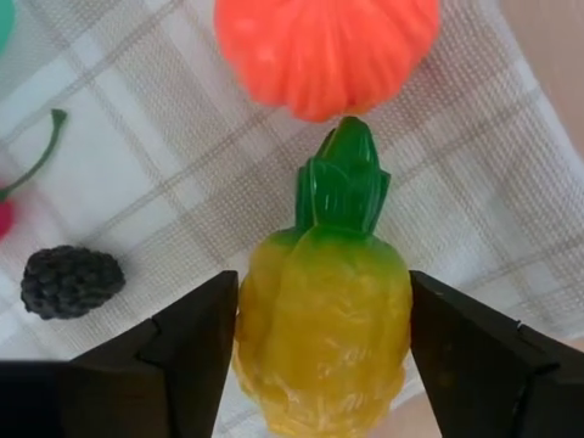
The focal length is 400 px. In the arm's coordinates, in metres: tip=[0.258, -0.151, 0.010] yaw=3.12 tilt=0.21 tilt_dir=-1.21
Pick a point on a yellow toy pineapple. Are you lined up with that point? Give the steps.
Yellow toy pineapple: at (324, 335)
Going straight down, the gripper lands at: (319, 291)
Gap right in the image ≈ 0.001 m
Gap up in the image ≈ 0.001 m
Image right, in the arm's axes = (cos(yaw), sin(yaw)) = (cos(3.12), sin(3.12)) = (-1.000, 0.022)
Image up, in the arm's axes = (-sin(yaw), cos(yaw)) = (-0.022, -1.000)
Move = gap right · image right + gap up · image up = 0.001 · (-1.000, 0.022) + 0.001 · (-0.022, -1.000) = (-0.001, -0.001) m
New position = tip + move = (0.258, -0.151) + (-0.001, -0.001) = (0.257, -0.152) m
Distance to move = √((-0.001)² + (-0.001)²) = 0.001 m
Lined up (within 0.02 m)? 0.001 < 0.02, so yes
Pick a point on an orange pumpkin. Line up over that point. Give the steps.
Orange pumpkin: at (325, 49)
Going straight down, the gripper lands at: (319, 291)
Gap right in the image ≈ 0.001 m
Gap up in the image ≈ 0.057 m
Image right, in the arm's axes = (cos(yaw), sin(yaw)) = (cos(3.12), sin(3.12)) = (-1.000, 0.022)
Image up, in the arm's axes = (-sin(yaw), cos(yaw)) = (-0.022, -1.000)
Move = gap right · image right + gap up · image up = 0.001 · (-1.000, 0.022) + 0.057 · (-0.022, -1.000) = (-0.002, -0.057) m
New position = tip + move = (0.258, -0.151) + (-0.002, -0.057) = (0.256, -0.208) m
Distance to move = √((-0.002)² + (-0.057)²) = 0.057 m
Lined up to begin with (within 0.02 m)? 0.057 ≥ 0.02, so no
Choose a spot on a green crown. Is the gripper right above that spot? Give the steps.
Green crown: at (341, 183)
Going straight down, the gripper lands at: (319, 291)
Gap right in the image ≈ 0.004 m
Gap up in the image ≈ 0.031 m
Image right, in the arm's axes = (cos(yaw), sin(yaw)) = (cos(3.12), sin(3.12)) = (-1.000, 0.022)
Image up, in the arm's axes = (-sin(yaw), cos(yaw)) = (-0.022, -1.000)
Move = gap right · image right + gap up · image up = 0.004 · (-1.000, 0.022) + 0.031 · (-0.022, -1.000) = (-0.005, -0.031) m
New position = tip + move = (0.258, -0.151) + (-0.005, -0.031) = (0.253, -0.182) m
Distance to move = √((-0.005)² + (-0.031)²) = 0.031 m
Lined up (within 0.02 m)? 0.031 ≥ 0.02, so no
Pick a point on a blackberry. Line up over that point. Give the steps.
Blackberry: at (71, 282)
Going straight down, the gripper lands at: (319, 291)
Gap right in the image ≈ -0.070 m
Gap up in the image ≈ 0.002 m
Image right, in the arm's axes = (cos(yaw), sin(yaw)) = (cos(3.12), sin(3.12)) = (-1.000, 0.022)
Image up, in the arm's axes = (-sin(yaw), cos(yaw)) = (-0.022, -1.000)
Move = gap right · image right + gap up · image up = -0.070 · (-1.000, 0.022) + 0.002 · (-0.022, -1.000) = (0.070, -0.004) m
New position = tip + move = (0.258, -0.151) + (0.070, -0.004) = (0.328, -0.155) m
Distance to move = √(0.070² + (-0.004)²) = 0.070 m
Lined up to begin with (within 0.02 m)? 0.070 ≥ 0.02, so no
